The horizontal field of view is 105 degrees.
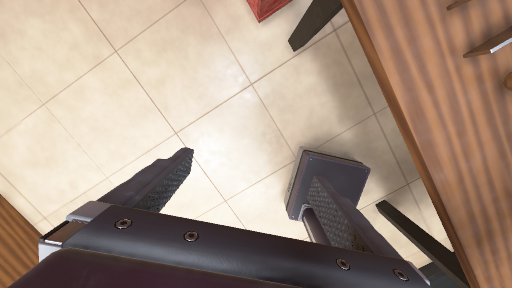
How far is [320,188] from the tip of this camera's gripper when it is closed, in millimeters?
60

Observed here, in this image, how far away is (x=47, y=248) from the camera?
61 mm

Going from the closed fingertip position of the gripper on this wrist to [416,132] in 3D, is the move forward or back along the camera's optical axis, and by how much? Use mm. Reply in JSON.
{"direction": "forward", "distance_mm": 344}

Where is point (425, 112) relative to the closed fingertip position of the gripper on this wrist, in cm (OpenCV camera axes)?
(44.1, -10.9, 33.2)

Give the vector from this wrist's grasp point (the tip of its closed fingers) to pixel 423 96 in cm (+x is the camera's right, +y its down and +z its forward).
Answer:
(42.8, -14.8, 32.3)

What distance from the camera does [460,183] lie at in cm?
56.4

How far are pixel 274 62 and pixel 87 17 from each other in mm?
1136

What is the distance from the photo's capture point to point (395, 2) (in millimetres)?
456

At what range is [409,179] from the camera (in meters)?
1.452

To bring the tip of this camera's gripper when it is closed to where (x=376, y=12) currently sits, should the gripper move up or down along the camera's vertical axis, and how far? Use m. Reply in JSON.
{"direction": "up", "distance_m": 0.331}

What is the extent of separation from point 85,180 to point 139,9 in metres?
1.195

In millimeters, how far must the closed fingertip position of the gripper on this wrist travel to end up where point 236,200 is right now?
1348

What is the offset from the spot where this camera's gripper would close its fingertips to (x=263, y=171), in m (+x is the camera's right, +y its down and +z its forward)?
(0.056, 0.168, 1.235)

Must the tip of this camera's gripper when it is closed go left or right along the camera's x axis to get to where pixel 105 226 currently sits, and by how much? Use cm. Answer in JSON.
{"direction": "left", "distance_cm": 4.1}

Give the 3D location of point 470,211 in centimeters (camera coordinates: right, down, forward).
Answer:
(63.0, 19.8, 58.6)

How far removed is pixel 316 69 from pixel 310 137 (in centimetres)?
44.0

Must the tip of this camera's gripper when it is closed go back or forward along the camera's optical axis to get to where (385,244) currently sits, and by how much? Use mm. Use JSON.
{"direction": "back", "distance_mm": 82}

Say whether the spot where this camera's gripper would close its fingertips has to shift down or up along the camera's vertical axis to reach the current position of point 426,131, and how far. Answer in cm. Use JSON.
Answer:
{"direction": "up", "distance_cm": 6.1}

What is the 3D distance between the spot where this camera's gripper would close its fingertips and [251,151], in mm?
1199

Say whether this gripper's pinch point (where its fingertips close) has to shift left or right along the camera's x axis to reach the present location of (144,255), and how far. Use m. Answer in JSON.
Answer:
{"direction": "left", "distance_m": 0.026}
